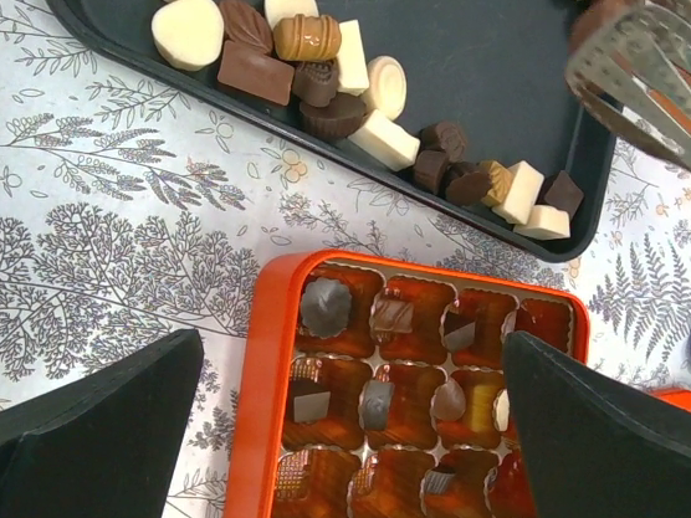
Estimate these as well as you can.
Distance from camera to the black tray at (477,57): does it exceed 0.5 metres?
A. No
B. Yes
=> A
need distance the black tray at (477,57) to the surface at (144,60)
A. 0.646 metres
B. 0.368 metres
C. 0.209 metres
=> C
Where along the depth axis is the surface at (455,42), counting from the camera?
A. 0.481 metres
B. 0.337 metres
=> B
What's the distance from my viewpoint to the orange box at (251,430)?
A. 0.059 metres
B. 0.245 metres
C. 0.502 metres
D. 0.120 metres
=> B
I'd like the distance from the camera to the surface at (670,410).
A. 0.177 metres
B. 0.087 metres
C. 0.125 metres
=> B
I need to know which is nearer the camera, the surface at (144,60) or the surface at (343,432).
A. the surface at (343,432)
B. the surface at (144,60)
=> B
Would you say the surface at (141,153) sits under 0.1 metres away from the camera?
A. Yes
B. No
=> B
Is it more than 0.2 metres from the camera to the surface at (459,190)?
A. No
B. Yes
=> B
